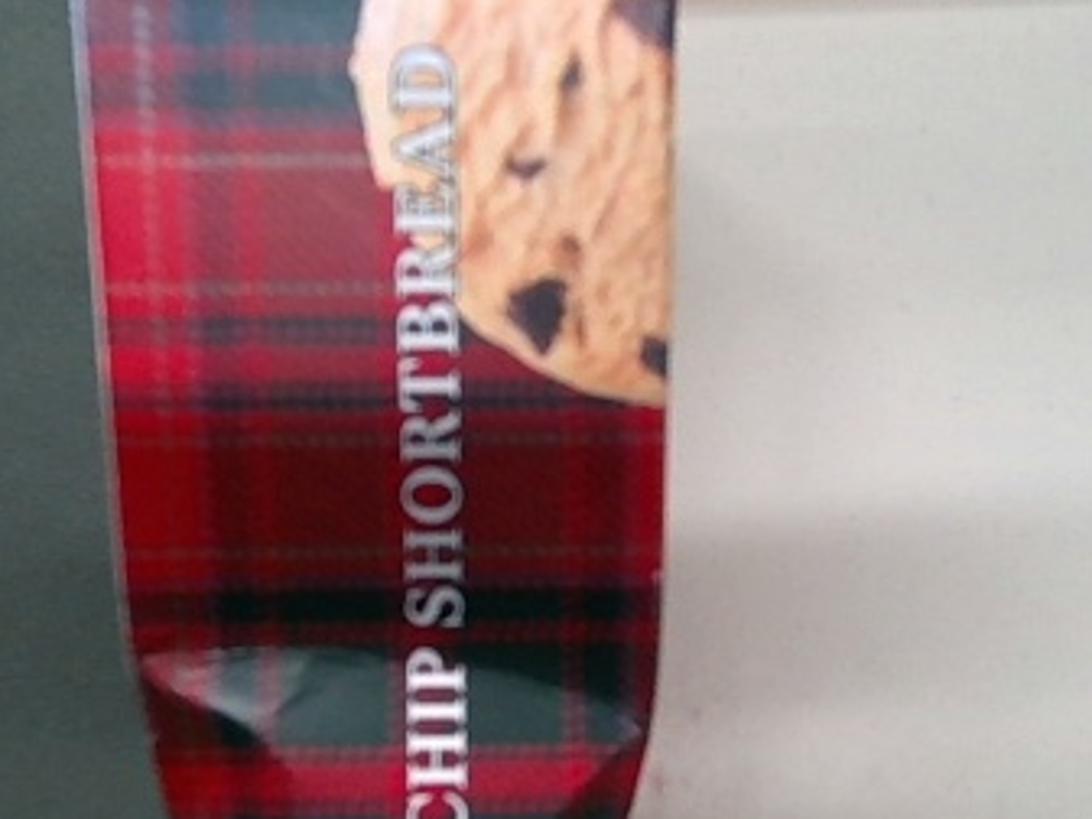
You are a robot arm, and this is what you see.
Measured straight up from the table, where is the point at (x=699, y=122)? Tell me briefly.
It's 0.0 cm up.
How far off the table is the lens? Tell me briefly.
The camera is at 19.0 cm.
